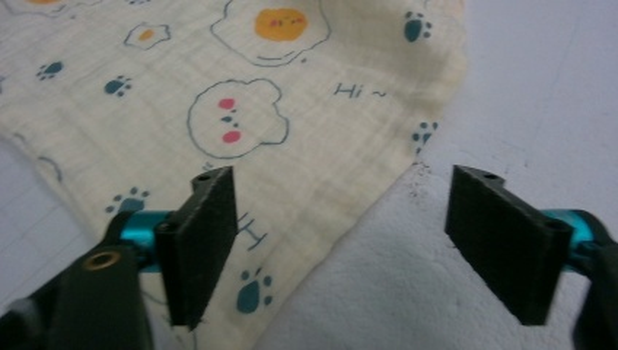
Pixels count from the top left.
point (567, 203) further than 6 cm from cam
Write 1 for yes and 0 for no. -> 1
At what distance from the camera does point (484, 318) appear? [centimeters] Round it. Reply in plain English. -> Looks like 11 cm.
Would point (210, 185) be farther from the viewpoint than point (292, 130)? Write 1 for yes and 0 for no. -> 0
